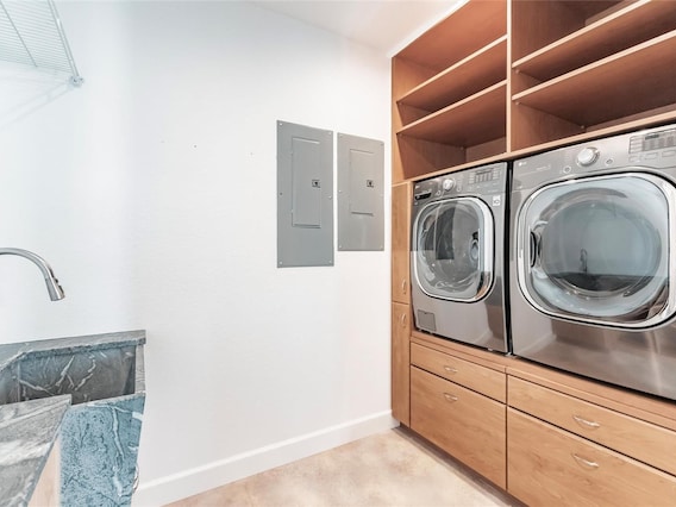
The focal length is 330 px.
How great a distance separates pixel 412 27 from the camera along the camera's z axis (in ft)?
6.68

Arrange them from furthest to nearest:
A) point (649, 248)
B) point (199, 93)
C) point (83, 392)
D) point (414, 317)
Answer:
point (414, 317)
point (199, 93)
point (83, 392)
point (649, 248)

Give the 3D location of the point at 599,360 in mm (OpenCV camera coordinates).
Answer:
(983, 400, 1238)

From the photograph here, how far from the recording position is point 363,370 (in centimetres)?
220

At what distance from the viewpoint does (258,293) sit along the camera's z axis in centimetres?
186

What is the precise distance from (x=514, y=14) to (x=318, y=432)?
249 cm

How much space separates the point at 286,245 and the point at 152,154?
2.62 ft

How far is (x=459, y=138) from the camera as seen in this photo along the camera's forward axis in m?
2.39

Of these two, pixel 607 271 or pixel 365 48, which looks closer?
pixel 607 271

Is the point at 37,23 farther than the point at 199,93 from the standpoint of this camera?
No

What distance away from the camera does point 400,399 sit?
220 centimetres

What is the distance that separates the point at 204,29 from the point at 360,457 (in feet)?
8.29

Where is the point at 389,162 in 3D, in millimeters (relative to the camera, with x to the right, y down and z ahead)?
(361, -635, 2304)

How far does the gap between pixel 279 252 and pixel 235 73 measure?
39.3 inches

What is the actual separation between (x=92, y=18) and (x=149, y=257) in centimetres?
109

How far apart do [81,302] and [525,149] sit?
2.10 meters

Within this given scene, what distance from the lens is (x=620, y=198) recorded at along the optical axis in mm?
1190

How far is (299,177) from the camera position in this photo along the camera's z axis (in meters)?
1.95

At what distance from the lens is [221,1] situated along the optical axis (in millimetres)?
1751

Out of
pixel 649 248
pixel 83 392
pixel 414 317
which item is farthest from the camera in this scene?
pixel 414 317

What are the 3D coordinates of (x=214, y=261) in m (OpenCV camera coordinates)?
(-0.64, 0.04, 1.74)

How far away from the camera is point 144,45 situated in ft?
5.20

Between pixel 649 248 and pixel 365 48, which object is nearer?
pixel 649 248
